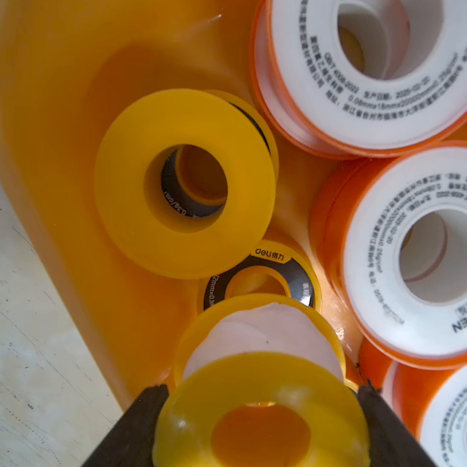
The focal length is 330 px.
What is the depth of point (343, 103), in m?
0.099
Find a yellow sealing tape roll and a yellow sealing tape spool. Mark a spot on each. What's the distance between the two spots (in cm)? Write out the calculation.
Yellow sealing tape roll: at (275, 271), depth ≈ 13.9 cm
Yellow sealing tape spool: at (180, 246), depth ≈ 11.0 cm
Gap across the image ≈ 3.6 cm
Depth gap = 13.9 - 11.0 = 2.9 cm
Total distance = √(gap across the image² + depth gap²) = √(3.6² + 2.9²) = 4.6 cm
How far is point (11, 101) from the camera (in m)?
0.083
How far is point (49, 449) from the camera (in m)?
0.172
